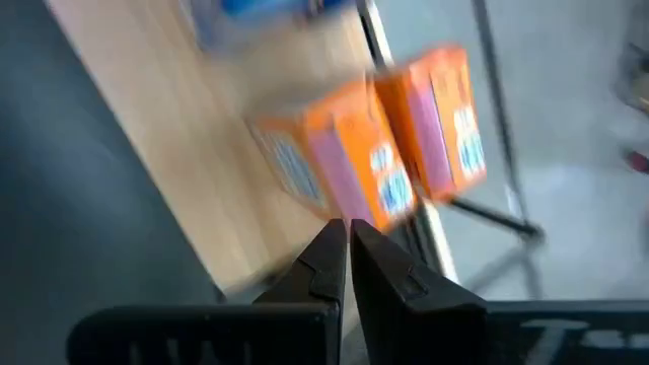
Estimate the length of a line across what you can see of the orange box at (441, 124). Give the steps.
True span ~ 7.3 cm
Opposite edges: (416, 59), (466, 188)
Apparent span = sqrt((466 - 416)**2 + (188 - 59)**2) = 138 px
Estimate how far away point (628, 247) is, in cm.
240.2
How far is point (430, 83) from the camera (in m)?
0.16
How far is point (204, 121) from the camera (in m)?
0.24
